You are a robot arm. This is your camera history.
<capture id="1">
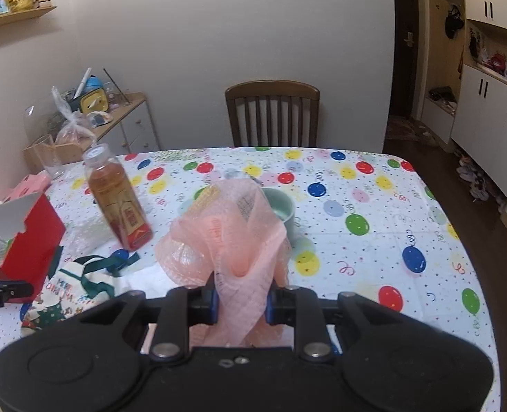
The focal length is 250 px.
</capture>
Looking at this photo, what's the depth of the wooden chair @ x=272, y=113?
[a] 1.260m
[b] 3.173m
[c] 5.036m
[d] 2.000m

[a] 1.260m

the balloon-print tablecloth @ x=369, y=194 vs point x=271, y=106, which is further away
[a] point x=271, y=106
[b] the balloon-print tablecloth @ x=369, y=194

[a] point x=271, y=106

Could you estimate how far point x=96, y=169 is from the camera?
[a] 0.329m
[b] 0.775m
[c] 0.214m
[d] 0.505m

[a] 0.329m

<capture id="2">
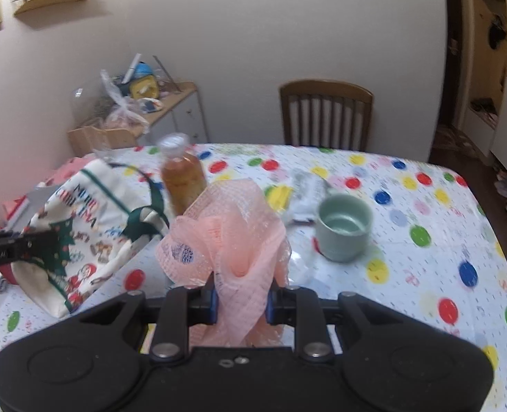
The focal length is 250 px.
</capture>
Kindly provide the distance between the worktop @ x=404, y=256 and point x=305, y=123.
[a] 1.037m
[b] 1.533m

[a] 1.037m

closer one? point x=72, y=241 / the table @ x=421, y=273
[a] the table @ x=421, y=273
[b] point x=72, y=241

[b] point x=72, y=241

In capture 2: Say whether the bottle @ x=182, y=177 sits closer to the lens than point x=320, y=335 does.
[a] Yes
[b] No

[b] No

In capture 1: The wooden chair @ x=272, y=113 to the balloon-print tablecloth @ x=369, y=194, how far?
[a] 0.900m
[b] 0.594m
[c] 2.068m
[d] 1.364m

[a] 0.900m

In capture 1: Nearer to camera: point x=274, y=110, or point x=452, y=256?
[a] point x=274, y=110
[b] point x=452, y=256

[b] point x=452, y=256

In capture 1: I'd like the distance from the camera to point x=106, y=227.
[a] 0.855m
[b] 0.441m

[b] 0.441m

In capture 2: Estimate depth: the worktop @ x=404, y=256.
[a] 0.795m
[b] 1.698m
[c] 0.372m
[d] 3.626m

[c] 0.372m

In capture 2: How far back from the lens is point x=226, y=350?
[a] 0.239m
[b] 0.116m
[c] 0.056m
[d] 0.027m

[c] 0.056m

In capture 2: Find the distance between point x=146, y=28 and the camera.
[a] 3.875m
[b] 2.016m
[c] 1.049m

[c] 1.049m

